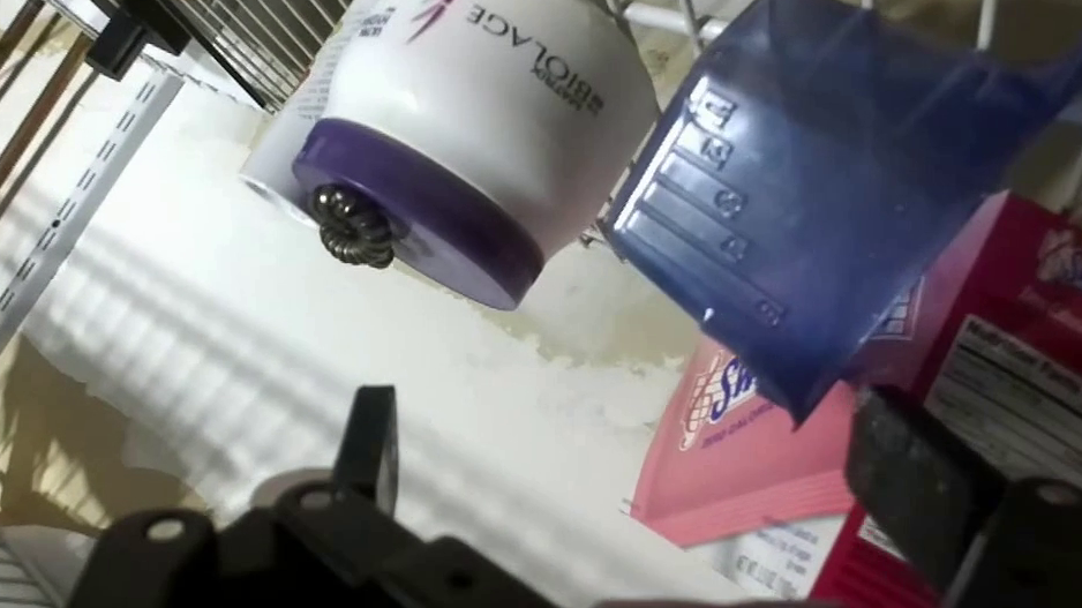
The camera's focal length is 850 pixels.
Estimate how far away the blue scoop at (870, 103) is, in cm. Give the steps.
Actual span ≈ 6.7 cm
Endpoints: (753, 3), (982, 199)
Apparent span = √((982 − 753)² + (199 − 3)²) = 301 px
Depth = focal length × actual span / apparent span = 850 × 6.7 / 301 = 18.9 cm
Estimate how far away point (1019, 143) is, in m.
0.174
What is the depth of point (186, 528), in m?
0.107
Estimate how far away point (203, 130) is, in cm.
75.6
